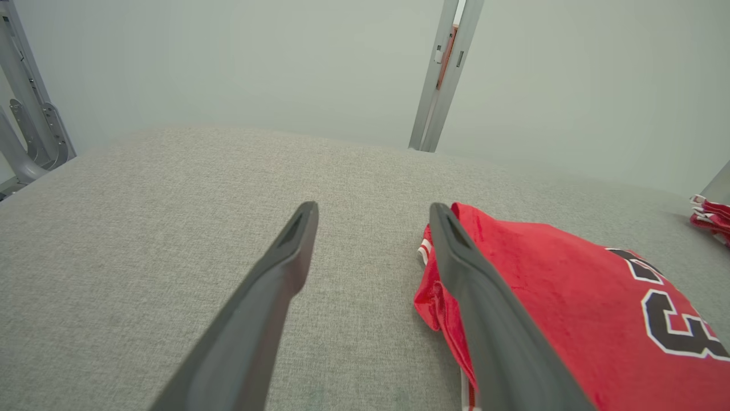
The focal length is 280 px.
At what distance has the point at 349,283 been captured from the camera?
8.52 inches

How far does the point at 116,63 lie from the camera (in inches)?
25.90

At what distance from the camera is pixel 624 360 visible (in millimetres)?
168

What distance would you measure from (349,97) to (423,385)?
65.8 centimetres

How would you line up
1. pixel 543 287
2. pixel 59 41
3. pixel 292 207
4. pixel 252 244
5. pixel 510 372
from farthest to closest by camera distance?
pixel 59 41, pixel 292 207, pixel 252 244, pixel 543 287, pixel 510 372

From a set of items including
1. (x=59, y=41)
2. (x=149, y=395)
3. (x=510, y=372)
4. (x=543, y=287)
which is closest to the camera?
(x=510, y=372)

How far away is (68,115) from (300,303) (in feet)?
3.21

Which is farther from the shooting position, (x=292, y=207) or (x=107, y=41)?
(x=107, y=41)

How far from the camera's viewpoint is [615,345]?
0.17 meters

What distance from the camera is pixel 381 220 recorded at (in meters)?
0.28

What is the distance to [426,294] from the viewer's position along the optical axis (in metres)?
0.20

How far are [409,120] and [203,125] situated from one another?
496mm

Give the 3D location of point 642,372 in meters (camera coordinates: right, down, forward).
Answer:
(0.177, 0.114, 0.164)

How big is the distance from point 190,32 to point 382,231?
68.7 cm

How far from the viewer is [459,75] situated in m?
0.67

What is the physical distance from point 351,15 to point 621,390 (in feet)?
2.33

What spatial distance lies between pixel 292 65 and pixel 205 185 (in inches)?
19.09

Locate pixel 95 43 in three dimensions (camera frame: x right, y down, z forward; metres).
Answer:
(-0.645, -0.362, 0.631)

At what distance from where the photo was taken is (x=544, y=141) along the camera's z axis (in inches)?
30.04

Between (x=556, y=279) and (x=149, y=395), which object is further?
(x=556, y=279)

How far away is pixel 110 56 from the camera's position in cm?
64.8

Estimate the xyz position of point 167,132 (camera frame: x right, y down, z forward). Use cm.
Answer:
(-28.6, -9.0, 39.7)

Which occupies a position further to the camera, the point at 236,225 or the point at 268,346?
the point at 236,225
